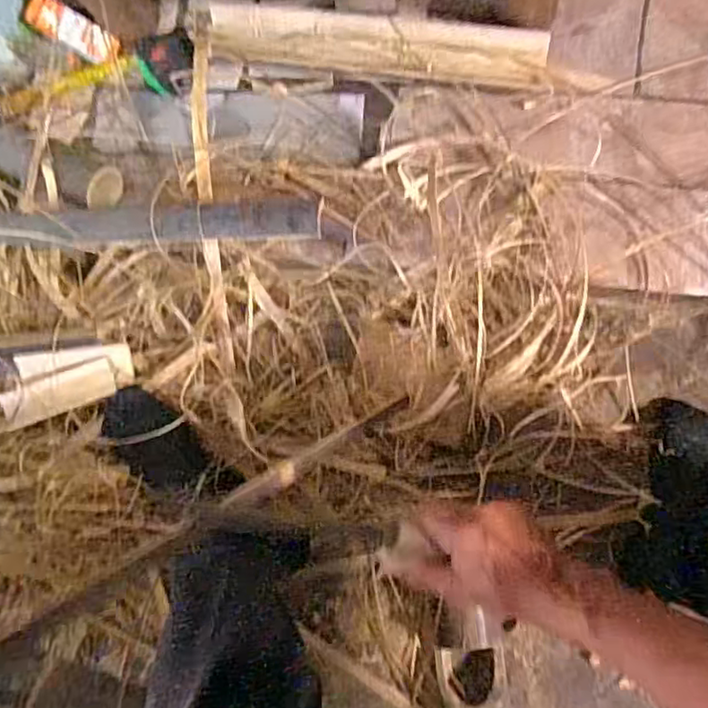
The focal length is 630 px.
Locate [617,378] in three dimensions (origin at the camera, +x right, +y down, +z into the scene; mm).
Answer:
(316, 30, 744)

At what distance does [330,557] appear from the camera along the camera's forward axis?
2.580ft

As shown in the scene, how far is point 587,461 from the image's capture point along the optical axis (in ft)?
2.40

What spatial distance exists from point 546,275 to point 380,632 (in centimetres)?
48.2

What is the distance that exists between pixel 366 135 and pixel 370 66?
3.24 inches

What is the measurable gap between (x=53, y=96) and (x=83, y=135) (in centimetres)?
8.2

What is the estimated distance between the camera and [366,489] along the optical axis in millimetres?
773

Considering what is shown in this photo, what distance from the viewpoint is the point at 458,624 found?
738 mm

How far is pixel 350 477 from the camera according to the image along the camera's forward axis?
77.5 cm

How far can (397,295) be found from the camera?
815mm

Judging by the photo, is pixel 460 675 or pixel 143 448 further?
pixel 143 448

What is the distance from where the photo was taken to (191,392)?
31.40 inches

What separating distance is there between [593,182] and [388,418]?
37.5 cm

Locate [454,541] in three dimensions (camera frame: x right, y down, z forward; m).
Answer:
(0.079, 0.147, 0.486)

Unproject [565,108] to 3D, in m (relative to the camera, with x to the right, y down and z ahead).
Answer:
(0.256, -0.297, 0.766)

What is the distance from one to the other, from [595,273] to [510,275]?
0.10 meters

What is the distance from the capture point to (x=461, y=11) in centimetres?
78.6

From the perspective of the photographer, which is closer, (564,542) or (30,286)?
(564,542)

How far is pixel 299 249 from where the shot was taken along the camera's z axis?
82.0 cm

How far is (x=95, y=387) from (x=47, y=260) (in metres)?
0.20

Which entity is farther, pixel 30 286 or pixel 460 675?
pixel 30 286
